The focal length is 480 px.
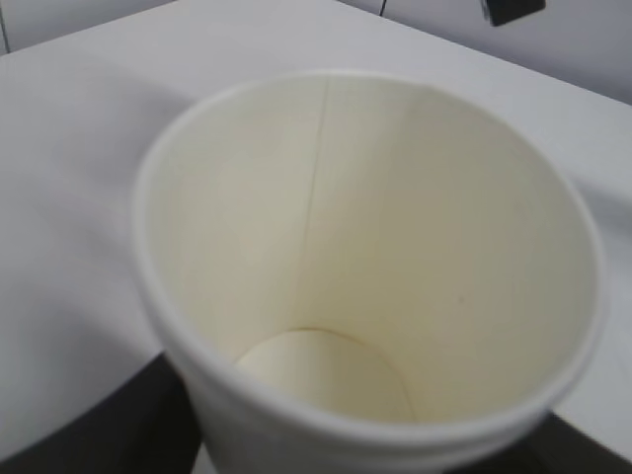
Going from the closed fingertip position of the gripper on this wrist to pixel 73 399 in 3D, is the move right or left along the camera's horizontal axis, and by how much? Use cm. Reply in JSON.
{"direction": "left", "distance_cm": 9.5}

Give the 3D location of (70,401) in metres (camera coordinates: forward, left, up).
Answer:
(0.186, 0.093, -0.069)

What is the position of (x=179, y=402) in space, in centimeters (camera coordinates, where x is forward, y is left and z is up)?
(8.2, 2.3, -3.1)

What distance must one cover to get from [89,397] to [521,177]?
0.18m

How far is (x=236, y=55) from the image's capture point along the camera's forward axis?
18.15 inches

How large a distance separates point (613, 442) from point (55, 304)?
10.04 inches

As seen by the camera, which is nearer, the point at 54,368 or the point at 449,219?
the point at 449,219

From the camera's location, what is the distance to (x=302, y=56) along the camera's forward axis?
490 millimetres

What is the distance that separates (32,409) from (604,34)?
0.64 m

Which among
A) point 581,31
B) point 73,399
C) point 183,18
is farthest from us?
point 581,31

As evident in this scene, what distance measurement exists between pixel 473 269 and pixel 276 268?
55 millimetres

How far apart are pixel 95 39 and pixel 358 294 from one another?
1.298 ft

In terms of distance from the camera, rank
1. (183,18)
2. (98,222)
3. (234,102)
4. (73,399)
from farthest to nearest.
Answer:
(183,18), (98,222), (73,399), (234,102)

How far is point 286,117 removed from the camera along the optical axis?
103mm

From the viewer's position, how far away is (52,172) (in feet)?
0.94

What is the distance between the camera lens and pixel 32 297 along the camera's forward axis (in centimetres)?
21.8

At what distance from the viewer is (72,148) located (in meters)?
0.31

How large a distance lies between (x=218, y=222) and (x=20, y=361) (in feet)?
0.47

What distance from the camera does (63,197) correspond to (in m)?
0.27

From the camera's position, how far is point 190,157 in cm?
8.8

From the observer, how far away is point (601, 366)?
249 millimetres

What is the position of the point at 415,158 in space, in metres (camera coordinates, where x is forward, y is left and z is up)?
(0.109, -0.022, 0.014)

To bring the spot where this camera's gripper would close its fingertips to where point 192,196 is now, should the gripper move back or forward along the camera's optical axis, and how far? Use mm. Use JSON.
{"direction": "back", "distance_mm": 29}

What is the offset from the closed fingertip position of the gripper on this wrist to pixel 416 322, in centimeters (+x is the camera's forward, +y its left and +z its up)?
(1.1, -2.5, 0.4)

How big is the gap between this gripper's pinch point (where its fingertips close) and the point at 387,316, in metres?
0.03

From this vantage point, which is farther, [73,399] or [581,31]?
[581,31]

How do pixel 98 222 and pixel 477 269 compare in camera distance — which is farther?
pixel 98 222
